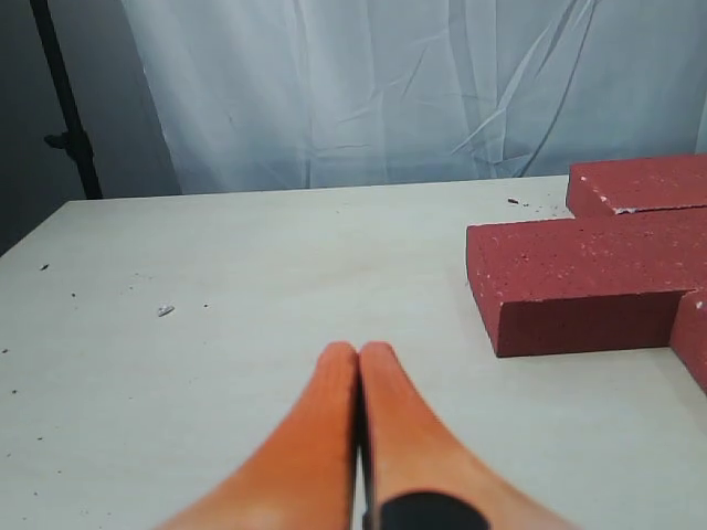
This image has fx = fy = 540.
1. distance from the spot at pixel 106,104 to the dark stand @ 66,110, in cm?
Roughly 5.0 cm.
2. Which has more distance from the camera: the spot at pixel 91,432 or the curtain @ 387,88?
The curtain @ 387,88 is farther.
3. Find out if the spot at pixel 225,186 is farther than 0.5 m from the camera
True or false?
True.
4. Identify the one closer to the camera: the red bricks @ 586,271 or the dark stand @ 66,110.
The nearer one is the red bricks.
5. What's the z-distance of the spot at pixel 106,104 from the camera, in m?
It's 0.747 m away.
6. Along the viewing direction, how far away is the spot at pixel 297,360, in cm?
41.5 cm, roughly.
